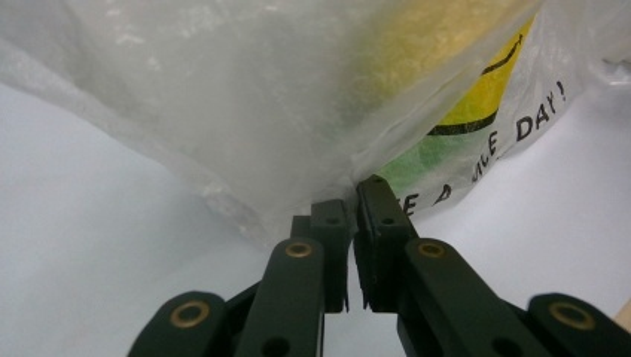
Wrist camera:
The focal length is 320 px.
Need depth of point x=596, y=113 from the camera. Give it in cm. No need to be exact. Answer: 26 centimetres
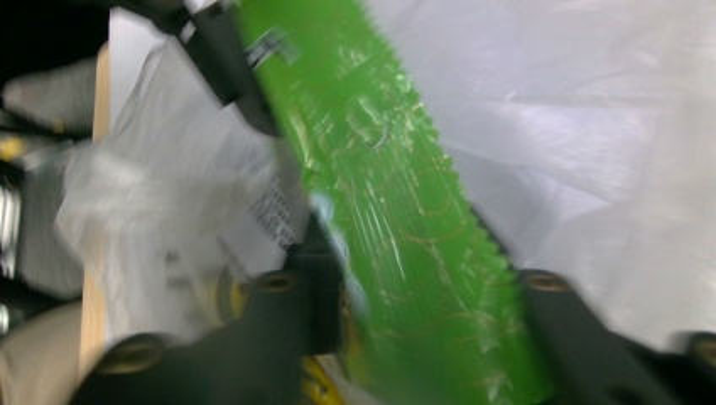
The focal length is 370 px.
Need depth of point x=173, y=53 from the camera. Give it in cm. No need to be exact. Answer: 31 centimetres
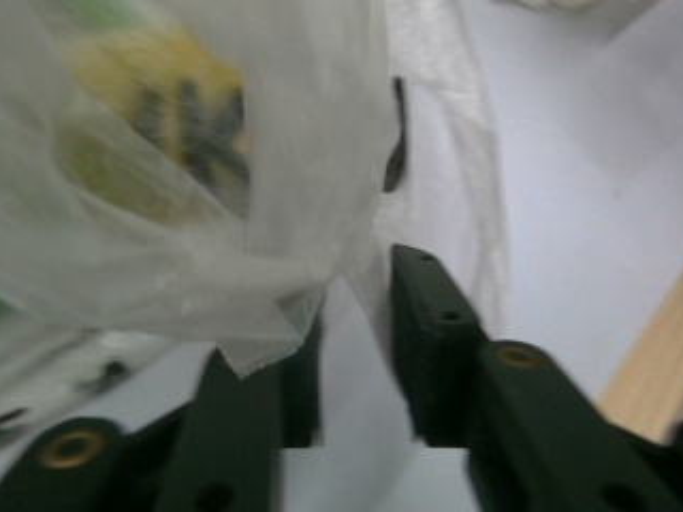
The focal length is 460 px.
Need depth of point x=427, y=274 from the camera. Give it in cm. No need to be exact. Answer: 9 centimetres
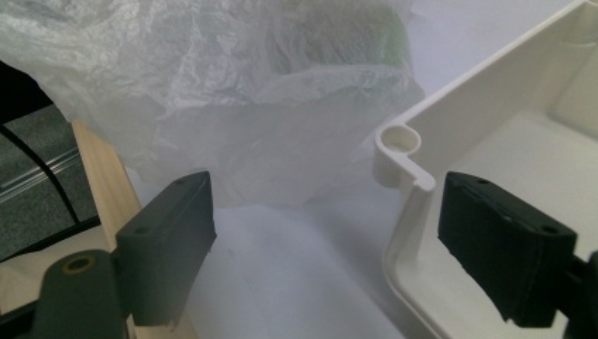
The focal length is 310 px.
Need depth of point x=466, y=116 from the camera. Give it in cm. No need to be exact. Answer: 18 centimetres
